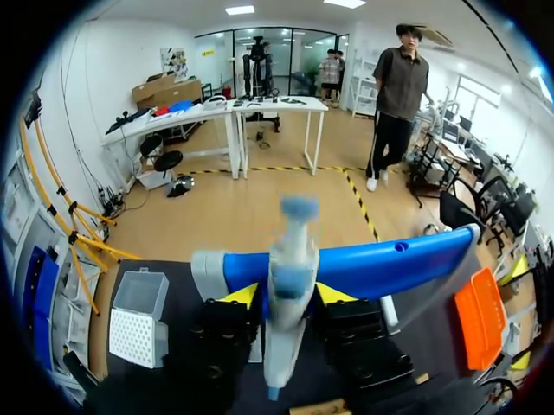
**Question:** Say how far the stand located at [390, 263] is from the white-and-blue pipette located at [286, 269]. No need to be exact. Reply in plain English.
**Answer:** It comes to 0.1 m.

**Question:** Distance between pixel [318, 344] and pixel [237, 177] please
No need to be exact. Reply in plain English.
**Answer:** Around 1.7 m.

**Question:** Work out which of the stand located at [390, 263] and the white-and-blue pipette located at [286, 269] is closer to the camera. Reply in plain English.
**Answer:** Pretty sure it's the white-and-blue pipette.

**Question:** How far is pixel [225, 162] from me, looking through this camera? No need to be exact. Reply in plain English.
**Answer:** Roughly 2.0 m.

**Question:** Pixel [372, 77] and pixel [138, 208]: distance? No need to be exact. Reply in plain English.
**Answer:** Roughly 5.0 m in a straight line.

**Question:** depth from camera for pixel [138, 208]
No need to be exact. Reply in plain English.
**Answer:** Somewhere near 1.5 m.

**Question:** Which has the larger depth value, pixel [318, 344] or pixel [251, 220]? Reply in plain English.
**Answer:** Pixel [251, 220], it's more distant.

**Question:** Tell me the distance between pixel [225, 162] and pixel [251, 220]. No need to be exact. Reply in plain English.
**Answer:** Around 1.0 m, point to point.

